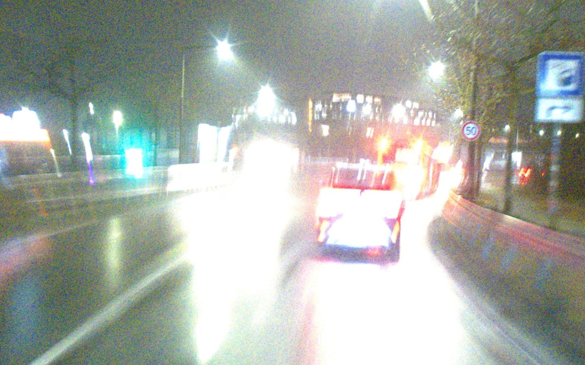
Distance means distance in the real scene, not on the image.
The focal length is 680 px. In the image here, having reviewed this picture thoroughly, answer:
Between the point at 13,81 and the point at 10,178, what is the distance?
520 centimetres

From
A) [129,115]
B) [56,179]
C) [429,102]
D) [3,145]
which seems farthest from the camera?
[3,145]

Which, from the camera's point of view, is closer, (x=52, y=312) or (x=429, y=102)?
(x=52, y=312)

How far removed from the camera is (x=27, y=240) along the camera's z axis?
1357cm

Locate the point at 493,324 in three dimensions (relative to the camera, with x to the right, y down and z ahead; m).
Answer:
(2.09, 1.41, 6.99)

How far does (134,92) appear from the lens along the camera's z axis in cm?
3820

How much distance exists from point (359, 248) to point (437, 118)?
997cm

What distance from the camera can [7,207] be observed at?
64.8 ft

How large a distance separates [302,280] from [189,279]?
62.1 inches

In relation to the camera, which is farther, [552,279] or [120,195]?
[120,195]

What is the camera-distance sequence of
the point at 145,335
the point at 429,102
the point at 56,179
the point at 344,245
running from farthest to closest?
the point at 56,179 > the point at 429,102 > the point at 344,245 > the point at 145,335

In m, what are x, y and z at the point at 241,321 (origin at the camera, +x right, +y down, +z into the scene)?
(-0.52, 1.36, 7.01)

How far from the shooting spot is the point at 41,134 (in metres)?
47.4

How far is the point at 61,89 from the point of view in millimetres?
25074

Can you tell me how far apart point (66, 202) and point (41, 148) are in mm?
26351

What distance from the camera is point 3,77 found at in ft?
76.5

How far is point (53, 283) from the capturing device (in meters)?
9.09

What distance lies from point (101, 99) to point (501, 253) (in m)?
18.0

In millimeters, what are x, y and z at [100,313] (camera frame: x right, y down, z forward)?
(-1960, 1280, 7062)

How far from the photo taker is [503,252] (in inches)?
492

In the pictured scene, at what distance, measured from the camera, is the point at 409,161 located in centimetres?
3648

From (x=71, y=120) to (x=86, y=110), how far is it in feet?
2.60

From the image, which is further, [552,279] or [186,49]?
[186,49]
